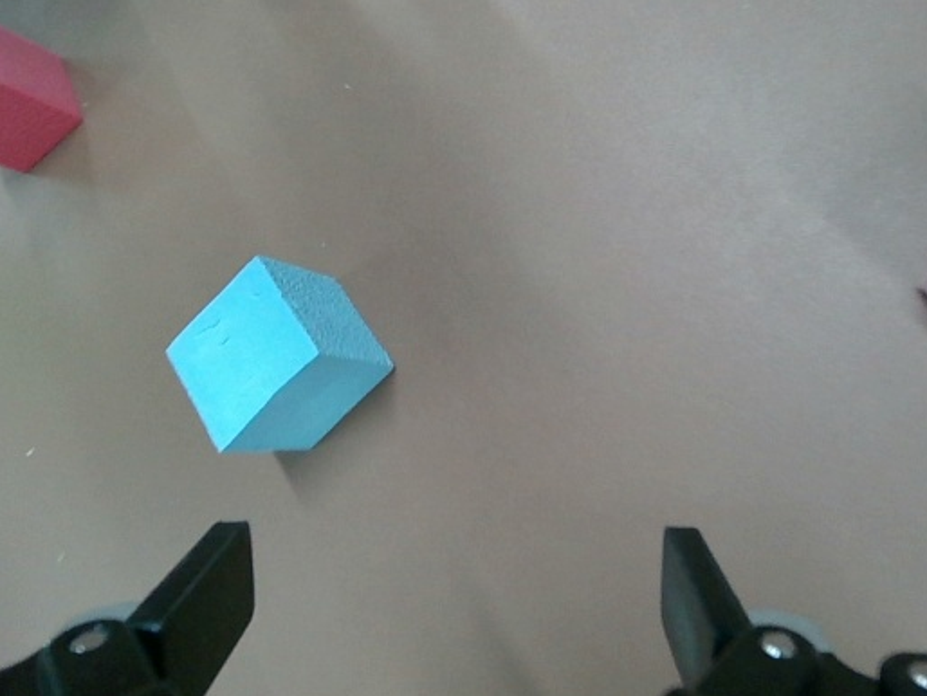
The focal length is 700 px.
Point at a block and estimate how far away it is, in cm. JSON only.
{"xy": [278, 357], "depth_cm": 28.7}
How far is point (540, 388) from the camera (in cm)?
30.8
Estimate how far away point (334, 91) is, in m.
0.383
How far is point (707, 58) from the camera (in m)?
0.309
